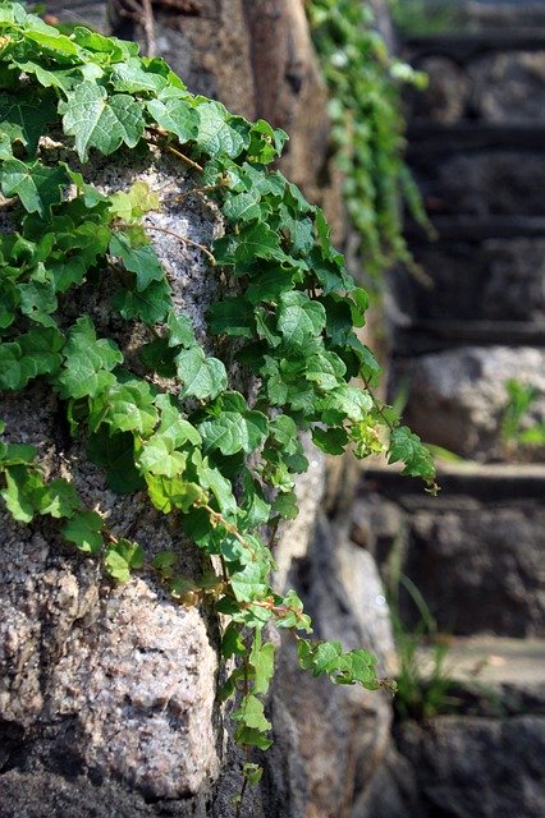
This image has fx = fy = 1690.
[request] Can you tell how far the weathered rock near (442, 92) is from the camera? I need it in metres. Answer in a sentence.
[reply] It's 3.86 m away.
